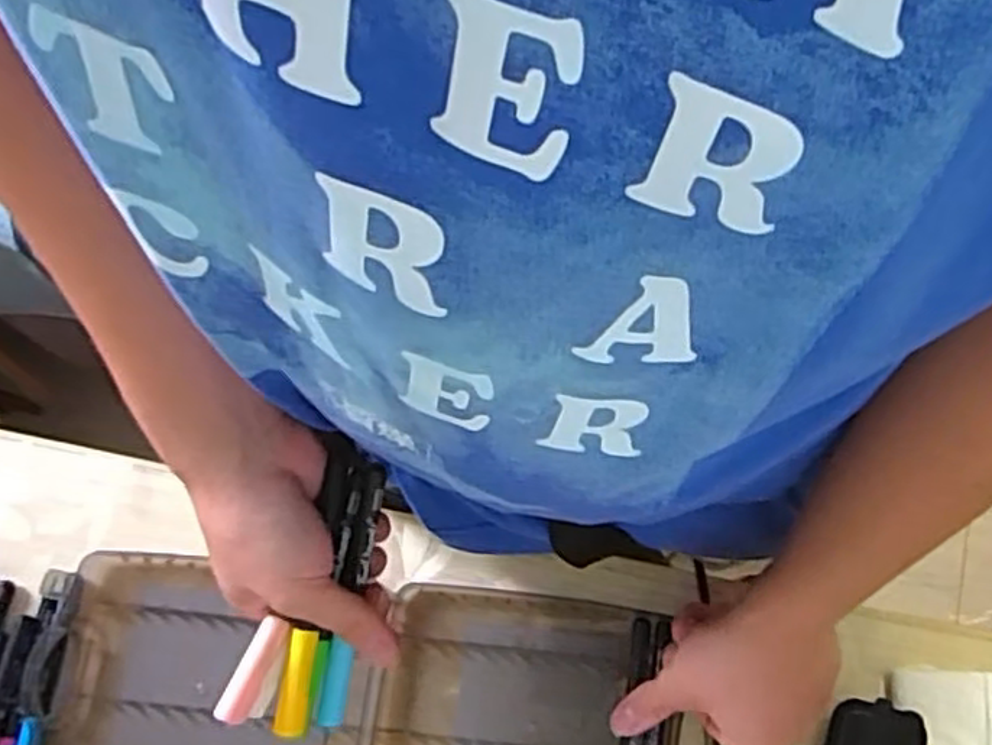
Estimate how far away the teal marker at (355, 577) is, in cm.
42.7
